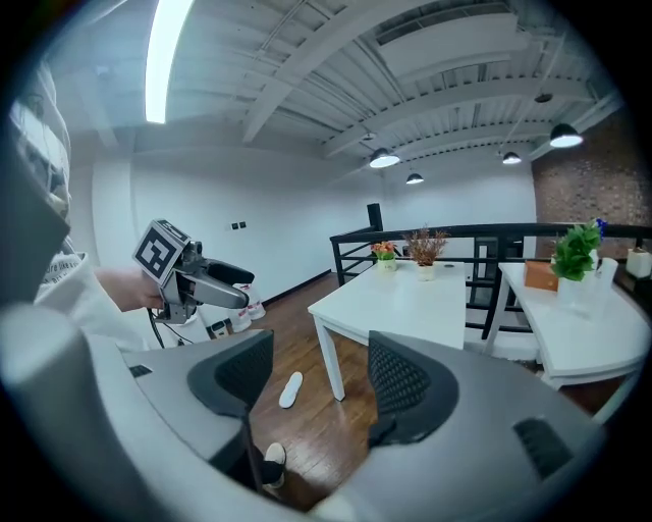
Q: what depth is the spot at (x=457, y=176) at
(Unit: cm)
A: 407.3 centimetres.
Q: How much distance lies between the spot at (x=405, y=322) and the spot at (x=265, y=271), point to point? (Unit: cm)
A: 255.3 centimetres.
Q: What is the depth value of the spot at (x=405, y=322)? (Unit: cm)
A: 50.7 centimetres.
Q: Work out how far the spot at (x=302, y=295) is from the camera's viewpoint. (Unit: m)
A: 2.926 metres.
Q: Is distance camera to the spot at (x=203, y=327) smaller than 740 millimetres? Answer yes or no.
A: No.
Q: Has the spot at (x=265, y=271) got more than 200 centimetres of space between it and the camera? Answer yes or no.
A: Yes.
